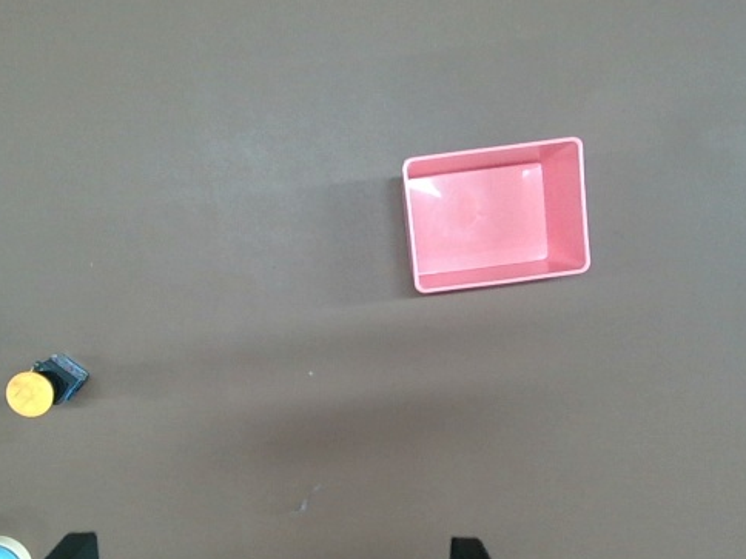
**Question:** Quick check: the yellow button at (30, 393) wider than 0.06 m? True or false?
**Answer:** false

**Question:** Find the distance between the yellow button at (30, 393) and the camera.
**Answer:** 0.497 m

